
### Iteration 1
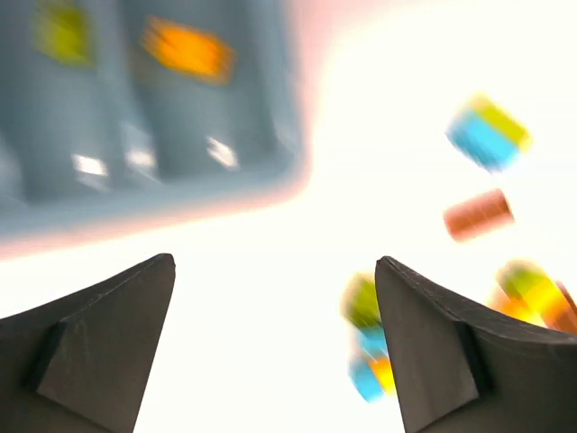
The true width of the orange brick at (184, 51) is 1.6 inches.
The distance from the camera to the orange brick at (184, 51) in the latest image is 12.5 inches.

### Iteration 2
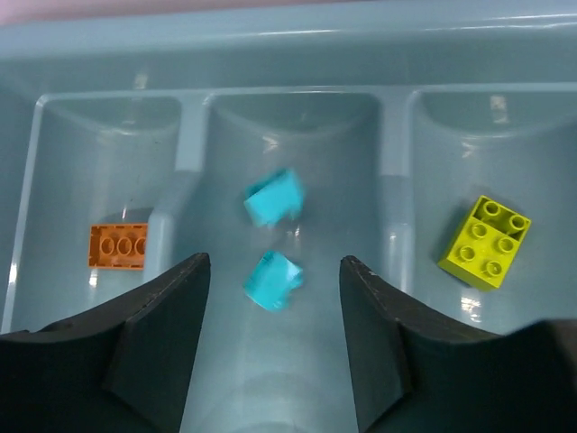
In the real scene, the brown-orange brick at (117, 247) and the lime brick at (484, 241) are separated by 9.3 inches, point to point.
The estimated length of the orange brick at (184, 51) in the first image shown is 3.2 inches.
